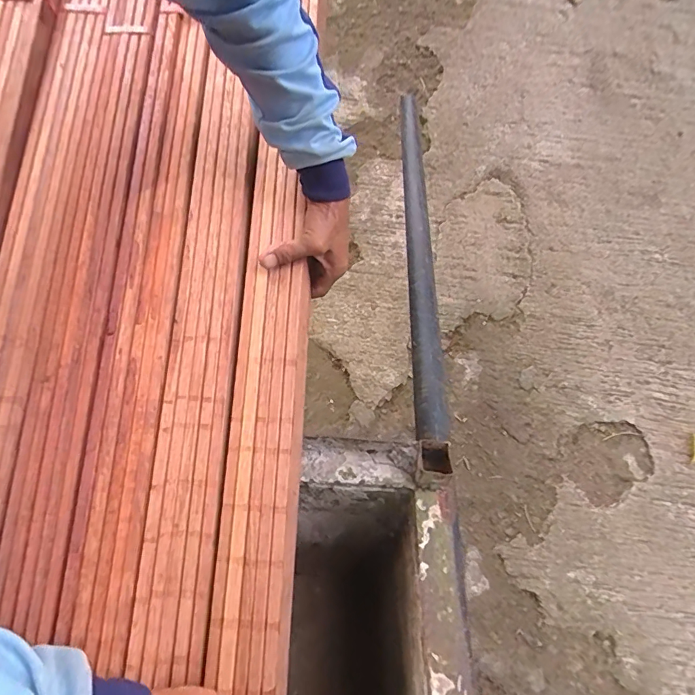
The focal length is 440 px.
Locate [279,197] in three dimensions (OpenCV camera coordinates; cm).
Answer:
(-7.4, -16.5, 48.0)

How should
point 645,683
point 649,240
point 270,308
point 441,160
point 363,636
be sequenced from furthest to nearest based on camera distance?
point 441,160 > point 649,240 > point 645,683 > point 363,636 > point 270,308

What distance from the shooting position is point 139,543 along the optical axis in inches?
15.26

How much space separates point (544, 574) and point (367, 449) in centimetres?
71.3

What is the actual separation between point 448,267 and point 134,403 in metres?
0.930

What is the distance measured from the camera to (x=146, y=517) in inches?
15.46

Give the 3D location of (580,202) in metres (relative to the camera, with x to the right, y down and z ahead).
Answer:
(0.653, -0.405, 1.224)

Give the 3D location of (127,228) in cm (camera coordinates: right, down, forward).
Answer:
(-23.0, -12.5, 45.6)

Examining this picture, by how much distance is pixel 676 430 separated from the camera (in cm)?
102.1

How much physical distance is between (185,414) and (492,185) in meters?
1.140

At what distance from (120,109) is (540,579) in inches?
44.11

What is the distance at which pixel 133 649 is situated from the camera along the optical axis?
0.367 m

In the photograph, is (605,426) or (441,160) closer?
(605,426)

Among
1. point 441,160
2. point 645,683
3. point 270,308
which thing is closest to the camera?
point 270,308

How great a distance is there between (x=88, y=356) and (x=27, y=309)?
8.4 cm

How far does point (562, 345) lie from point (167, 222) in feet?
3.202

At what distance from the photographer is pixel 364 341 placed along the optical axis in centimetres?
110.2

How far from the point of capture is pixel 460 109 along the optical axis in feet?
4.620

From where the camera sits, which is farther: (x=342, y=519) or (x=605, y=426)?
(x=605, y=426)

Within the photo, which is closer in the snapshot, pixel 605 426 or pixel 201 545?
pixel 201 545

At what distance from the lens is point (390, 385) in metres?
1.075

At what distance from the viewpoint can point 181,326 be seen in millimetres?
437

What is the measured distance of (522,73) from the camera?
1.502 metres
